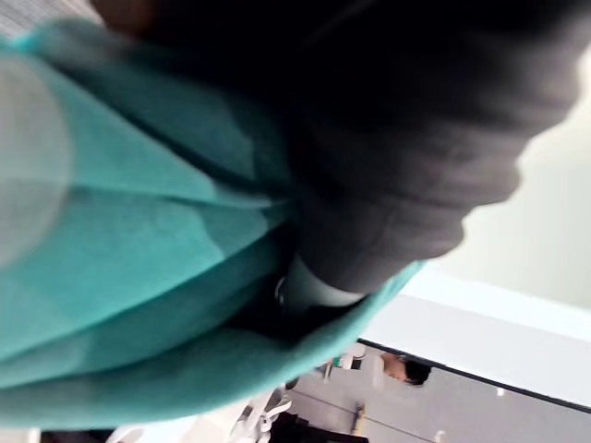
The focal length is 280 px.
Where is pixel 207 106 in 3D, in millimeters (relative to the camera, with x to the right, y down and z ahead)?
(-25, -33, 74)

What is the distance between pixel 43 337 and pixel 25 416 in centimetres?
1.9

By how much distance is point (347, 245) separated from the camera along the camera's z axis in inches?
2.82

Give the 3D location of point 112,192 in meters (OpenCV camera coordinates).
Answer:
(-0.047, -0.009, 0.069)

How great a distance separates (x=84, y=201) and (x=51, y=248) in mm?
14

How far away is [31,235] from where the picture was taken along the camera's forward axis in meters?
0.066

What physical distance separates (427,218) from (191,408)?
81 millimetres

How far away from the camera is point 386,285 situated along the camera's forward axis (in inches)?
3.27

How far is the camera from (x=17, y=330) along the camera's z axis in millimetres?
68

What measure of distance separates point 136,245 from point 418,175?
0.231 ft

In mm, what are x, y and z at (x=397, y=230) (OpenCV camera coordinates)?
(23, 0, 68)

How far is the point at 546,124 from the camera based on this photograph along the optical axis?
5.5 cm

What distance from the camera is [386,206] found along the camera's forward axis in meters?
0.064

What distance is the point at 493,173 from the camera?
2.42 inches

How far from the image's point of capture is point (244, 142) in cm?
7.7

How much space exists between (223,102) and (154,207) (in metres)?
0.033

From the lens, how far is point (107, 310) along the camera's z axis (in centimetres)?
7.6
